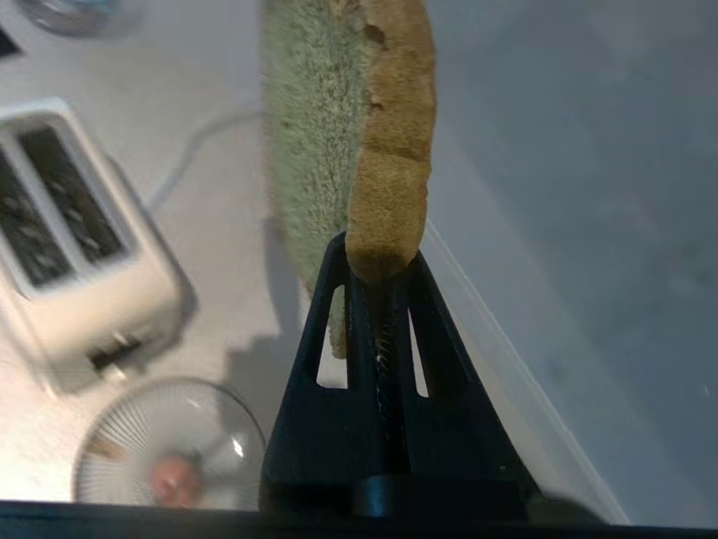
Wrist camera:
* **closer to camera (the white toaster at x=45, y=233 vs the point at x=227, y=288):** the white toaster at x=45, y=233
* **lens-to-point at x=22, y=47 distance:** 56.9 cm
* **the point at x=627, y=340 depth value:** 59.1 cm
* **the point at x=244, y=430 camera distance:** 51.1 cm
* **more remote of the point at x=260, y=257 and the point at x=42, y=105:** the point at x=260, y=257
